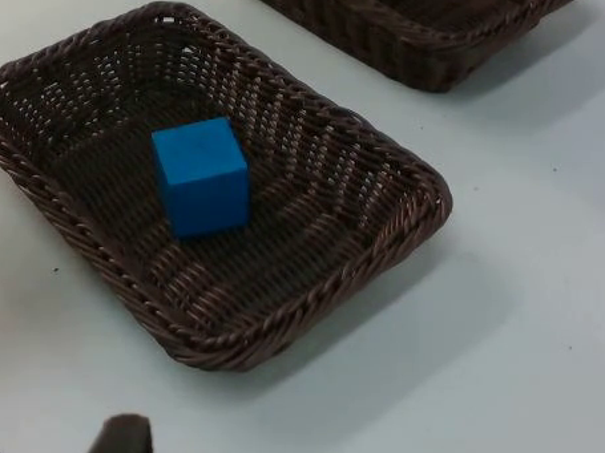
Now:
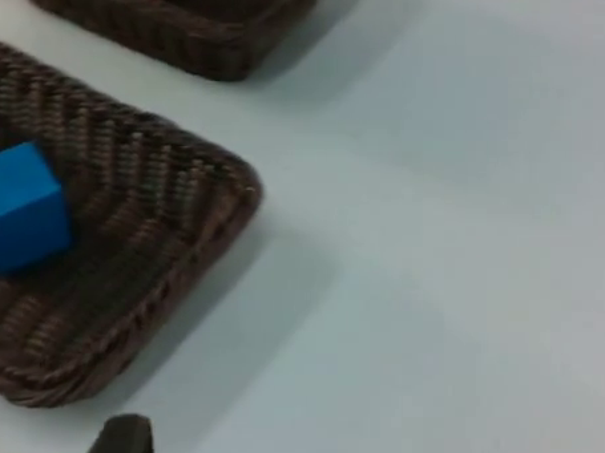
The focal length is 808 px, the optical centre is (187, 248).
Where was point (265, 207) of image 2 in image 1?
[448, 223]
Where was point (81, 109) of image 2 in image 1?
[278, 95]
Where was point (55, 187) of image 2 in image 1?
[241, 166]
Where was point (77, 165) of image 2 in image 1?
[264, 148]
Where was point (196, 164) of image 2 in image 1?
[385, 167]
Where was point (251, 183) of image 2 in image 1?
[442, 197]
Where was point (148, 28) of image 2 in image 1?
[357, 26]
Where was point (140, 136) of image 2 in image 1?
[332, 130]
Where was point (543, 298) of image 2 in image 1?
out of view
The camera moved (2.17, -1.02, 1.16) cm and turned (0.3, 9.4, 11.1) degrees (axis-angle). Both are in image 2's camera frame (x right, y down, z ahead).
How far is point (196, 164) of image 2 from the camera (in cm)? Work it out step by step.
Match in image 1: (385, 167)
Lens distortion: small
Corrected for the turn = (385, 167) rotated by (-0.3, -9.4, -11.1) degrees = (231, 150)
Shift in x = 231 − 196 = 35 px
Pixels from centre = 231 − 187 = 44 px
Depth = (focal length × move right − pixels from centre × move ahead) ÷ shift = (808 × 2.17 − 44 × 1.16) ÷ 35 = (1753.36 − 51.04) ÷ 35 = 1702.32 ÷ 35 = 48.6 cm
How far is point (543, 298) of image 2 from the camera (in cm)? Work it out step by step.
Match in image 1: out of view, so can't triangulate
Depth by eye ≈ 47.5 cm
